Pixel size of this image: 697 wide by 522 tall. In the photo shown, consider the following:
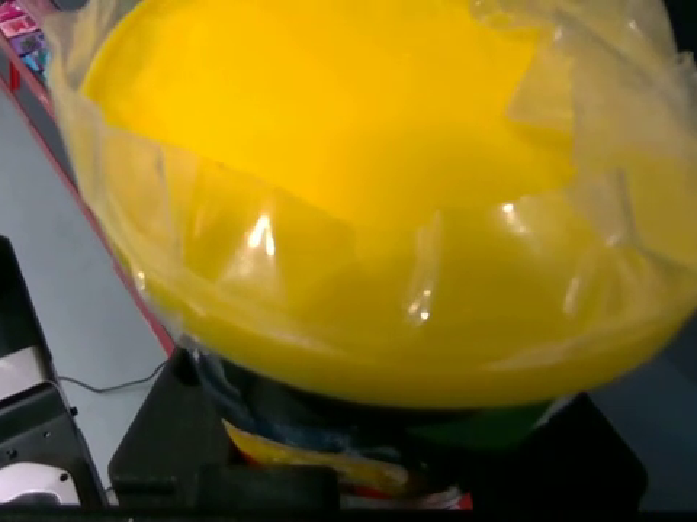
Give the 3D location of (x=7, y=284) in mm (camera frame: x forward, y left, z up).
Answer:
(543, 410, -29)

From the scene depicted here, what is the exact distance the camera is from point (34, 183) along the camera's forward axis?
1.642 m

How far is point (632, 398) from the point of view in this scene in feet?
1.002

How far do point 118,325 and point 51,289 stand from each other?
10.61 inches

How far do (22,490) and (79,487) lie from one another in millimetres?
51

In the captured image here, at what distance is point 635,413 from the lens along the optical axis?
0.299 meters

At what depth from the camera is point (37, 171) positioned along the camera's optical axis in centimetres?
166.3

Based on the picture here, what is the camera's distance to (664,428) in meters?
0.295

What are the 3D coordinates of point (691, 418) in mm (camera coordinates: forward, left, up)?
(301, -201, -93)

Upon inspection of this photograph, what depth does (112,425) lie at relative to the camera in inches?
46.93

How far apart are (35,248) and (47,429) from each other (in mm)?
1272

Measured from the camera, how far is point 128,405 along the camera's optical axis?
122.2 centimetres

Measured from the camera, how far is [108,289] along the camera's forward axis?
4.618 ft

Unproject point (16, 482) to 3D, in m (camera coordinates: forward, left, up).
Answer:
(0.414, 0.304, -0.203)

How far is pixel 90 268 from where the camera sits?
56.96 inches

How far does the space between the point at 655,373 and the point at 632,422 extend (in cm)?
4.3
